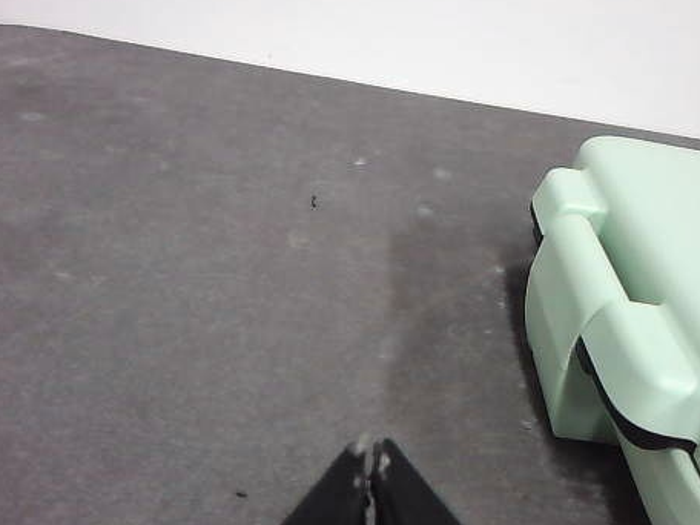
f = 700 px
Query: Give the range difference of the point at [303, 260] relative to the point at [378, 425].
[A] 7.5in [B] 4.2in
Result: [B]
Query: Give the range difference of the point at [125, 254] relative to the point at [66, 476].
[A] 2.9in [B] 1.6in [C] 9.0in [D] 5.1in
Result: [D]
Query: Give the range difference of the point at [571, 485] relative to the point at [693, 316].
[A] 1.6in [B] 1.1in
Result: [A]
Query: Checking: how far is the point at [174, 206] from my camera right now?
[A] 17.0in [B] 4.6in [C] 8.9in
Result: [A]
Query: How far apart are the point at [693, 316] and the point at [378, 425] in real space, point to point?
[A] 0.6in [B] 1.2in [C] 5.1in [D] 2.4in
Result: [C]
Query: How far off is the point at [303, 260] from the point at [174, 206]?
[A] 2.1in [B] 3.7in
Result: [B]
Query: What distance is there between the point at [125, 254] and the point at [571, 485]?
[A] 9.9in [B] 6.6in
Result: [A]
